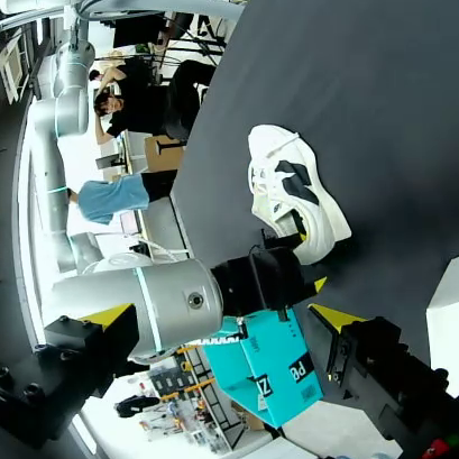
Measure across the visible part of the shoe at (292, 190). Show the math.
Real size ≈ 13.0 cm
Edges: (252, 210), (318, 178)
Size in the image = √((318 − 252)² + (210 − 178)²) = 73 px
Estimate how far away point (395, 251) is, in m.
0.283
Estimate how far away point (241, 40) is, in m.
0.474
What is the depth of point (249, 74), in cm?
48.9
